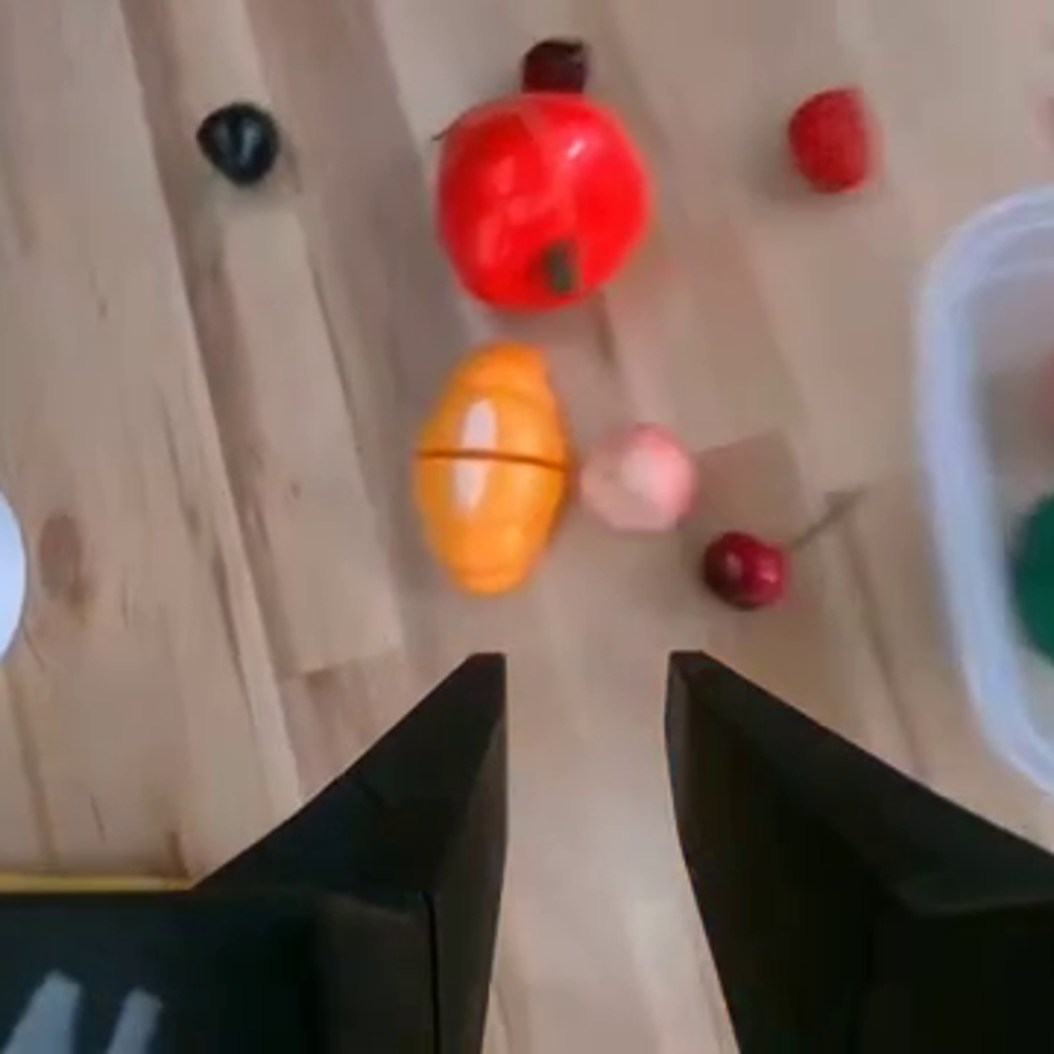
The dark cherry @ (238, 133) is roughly one inch across.
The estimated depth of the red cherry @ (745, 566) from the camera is ten inches.
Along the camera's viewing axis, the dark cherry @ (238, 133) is twelve inches out.
